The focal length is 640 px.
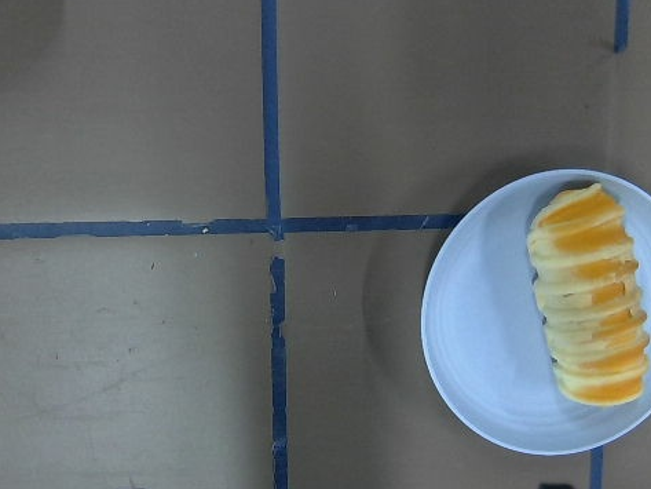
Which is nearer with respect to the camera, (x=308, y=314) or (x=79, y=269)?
(x=79, y=269)

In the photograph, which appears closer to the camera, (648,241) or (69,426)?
(69,426)

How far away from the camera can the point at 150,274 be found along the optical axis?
0.427m

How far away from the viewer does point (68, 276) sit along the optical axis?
41.9cm

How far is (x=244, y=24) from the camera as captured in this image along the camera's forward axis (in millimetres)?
410

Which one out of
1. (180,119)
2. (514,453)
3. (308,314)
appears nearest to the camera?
(180,119)

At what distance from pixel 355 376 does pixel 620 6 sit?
30.7cm

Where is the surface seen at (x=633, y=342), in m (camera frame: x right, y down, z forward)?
(0.208, 0.066, 0.442)

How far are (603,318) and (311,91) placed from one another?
0.806 feet

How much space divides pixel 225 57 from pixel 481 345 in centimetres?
26.7

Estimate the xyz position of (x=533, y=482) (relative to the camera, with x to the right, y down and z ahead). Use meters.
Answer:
(0.160, 0.184, 0.497)

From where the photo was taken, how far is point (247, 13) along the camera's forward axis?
16.12 inches

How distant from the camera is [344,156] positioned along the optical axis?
0.434 meters

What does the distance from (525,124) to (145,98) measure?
0.833 feet

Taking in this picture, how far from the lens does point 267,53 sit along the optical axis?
41.5 centimetres

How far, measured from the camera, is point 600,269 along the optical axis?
433mm

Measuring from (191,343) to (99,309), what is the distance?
0.066 m

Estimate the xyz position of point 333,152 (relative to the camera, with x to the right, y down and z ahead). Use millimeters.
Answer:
(5, -61, 432)

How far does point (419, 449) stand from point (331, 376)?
0.090 m

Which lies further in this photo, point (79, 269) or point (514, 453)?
point (514, 453)

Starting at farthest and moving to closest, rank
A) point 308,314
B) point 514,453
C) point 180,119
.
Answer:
point 514,453
point 308,314
point 180,119

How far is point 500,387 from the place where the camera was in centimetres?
47.6

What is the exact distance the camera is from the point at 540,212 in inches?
17.93
